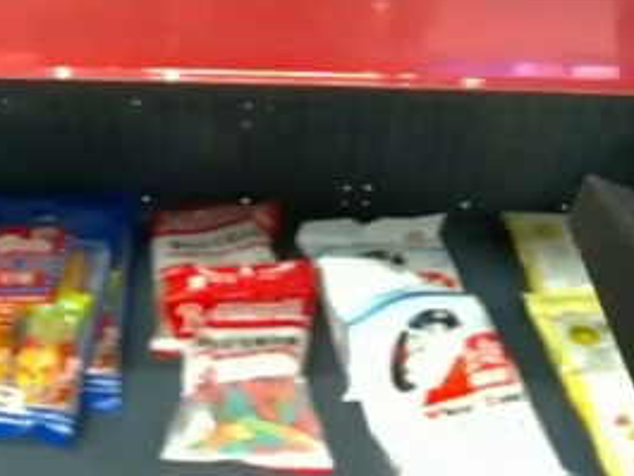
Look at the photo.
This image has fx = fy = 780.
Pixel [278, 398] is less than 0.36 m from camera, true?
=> no
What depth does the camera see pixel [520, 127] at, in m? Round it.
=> 0.61 m
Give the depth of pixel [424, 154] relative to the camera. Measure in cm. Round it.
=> 62 cm
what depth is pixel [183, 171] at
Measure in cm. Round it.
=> 61 cm
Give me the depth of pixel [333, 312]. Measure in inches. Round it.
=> 21 in
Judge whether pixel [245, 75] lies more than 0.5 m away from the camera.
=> no
